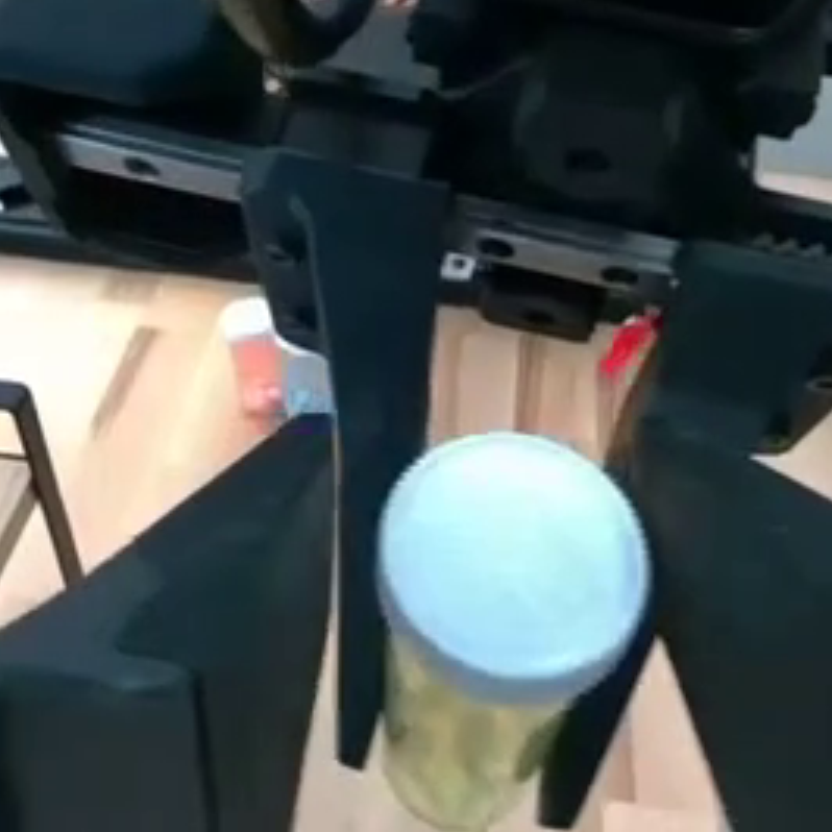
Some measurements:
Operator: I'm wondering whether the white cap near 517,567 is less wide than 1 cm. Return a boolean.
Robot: False
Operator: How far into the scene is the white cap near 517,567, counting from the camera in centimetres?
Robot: 10 cm
